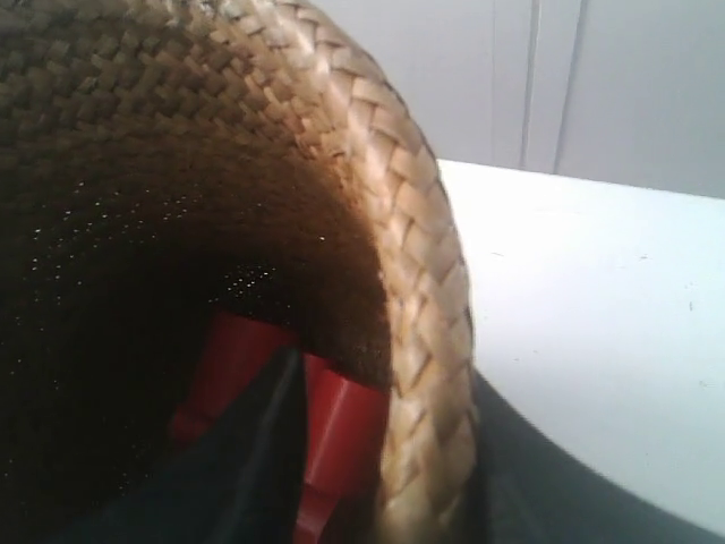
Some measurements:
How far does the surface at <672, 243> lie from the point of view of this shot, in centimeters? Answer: 37.3cm.
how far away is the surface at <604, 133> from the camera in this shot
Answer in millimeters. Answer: Somewhere near 386mm.
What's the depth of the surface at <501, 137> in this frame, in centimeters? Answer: Somewhere near 42.3cm.
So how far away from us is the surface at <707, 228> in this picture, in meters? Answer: Around 0.373m.
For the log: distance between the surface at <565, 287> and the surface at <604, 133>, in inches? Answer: Roughly 4.3in in a straight line.
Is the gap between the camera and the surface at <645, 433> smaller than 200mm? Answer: nope
